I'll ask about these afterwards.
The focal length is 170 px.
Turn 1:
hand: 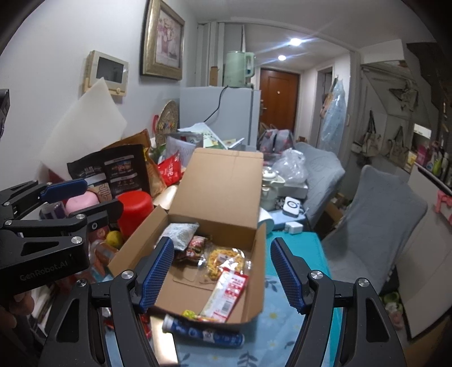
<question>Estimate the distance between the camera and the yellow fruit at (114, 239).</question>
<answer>around 39.7 cm</answer>
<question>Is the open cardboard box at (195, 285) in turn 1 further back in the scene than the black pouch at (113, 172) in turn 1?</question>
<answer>no</answer>
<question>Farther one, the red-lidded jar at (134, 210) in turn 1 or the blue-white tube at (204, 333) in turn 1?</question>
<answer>the red-lidded jar</answer>
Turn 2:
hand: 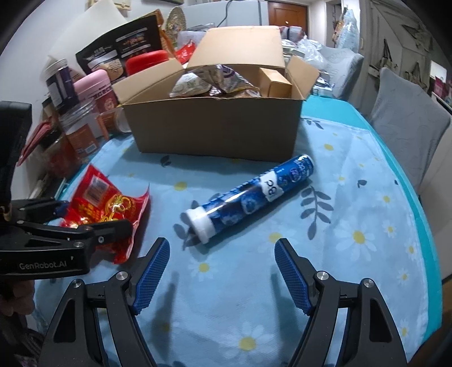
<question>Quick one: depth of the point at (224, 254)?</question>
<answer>around 14.5 cm</answer>
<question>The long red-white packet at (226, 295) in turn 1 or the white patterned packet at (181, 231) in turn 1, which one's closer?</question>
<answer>the long red-white packet</answer>
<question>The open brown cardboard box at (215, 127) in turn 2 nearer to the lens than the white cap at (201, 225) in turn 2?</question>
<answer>no</answer>
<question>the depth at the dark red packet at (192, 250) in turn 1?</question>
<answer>around 39.5 cm</answer>
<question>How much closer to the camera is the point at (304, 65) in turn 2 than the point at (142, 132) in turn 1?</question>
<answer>24.1 cm</answer>
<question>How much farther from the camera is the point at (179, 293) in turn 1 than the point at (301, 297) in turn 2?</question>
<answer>26.2 cm</answer>
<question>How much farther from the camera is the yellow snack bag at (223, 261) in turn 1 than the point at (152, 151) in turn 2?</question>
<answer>13.1 cm</answer>
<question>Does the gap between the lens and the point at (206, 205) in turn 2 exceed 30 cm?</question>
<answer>no</answer>
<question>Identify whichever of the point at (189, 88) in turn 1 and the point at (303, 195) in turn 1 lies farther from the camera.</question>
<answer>the point at (189, 88) in turn 1</answer>
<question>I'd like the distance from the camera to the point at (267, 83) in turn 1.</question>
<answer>around 319.9 cm</answer>
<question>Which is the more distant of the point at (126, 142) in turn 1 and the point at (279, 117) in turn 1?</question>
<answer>the point at (279, 117) in turn 1</answer>
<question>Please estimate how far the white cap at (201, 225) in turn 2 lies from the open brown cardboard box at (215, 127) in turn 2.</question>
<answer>around 11.4 cm</answer>
